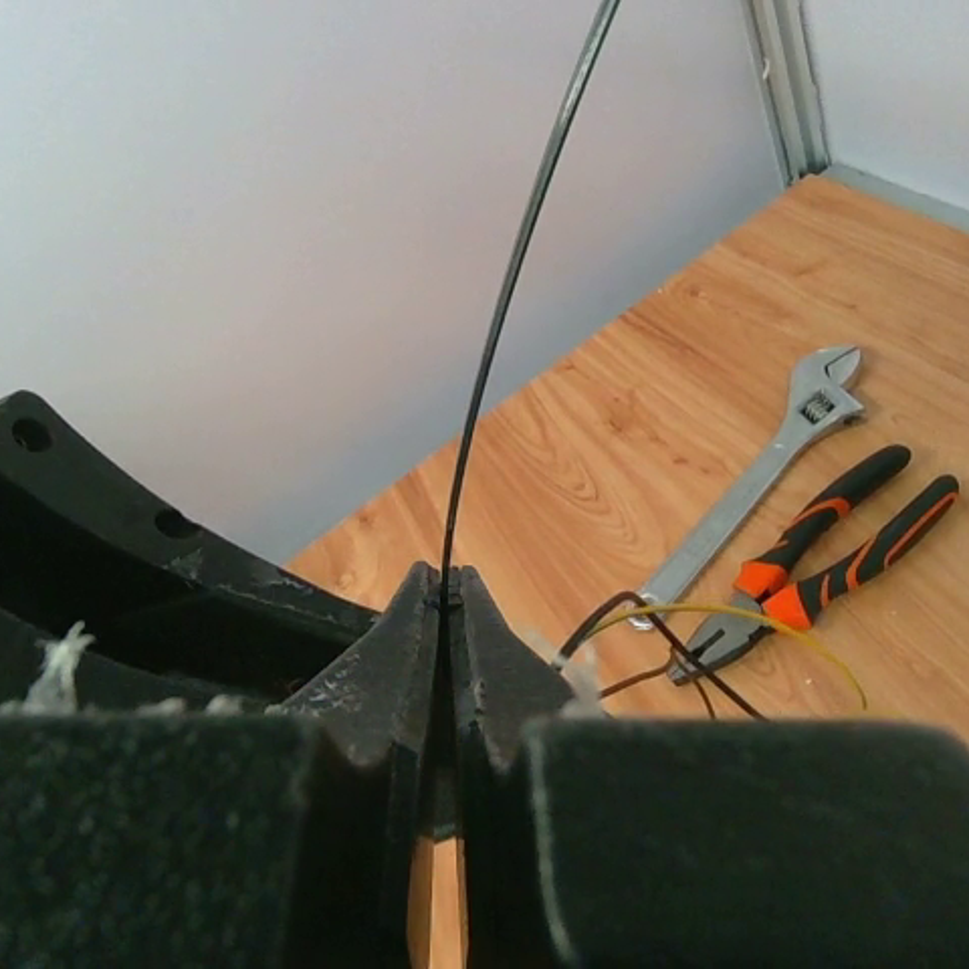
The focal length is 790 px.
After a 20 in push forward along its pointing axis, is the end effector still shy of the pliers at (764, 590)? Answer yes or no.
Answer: No.
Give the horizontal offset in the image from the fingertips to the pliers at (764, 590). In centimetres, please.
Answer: For the pliers at (764, 590): 19.2 cm to the right.
